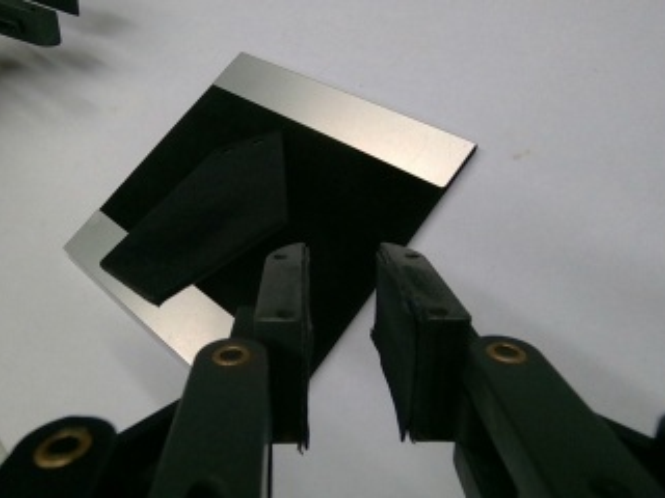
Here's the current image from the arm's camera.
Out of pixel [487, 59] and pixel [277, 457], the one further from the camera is pixel [487, 59].
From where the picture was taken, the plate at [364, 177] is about 22.0 cm away.
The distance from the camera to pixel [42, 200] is 26.6 cm.
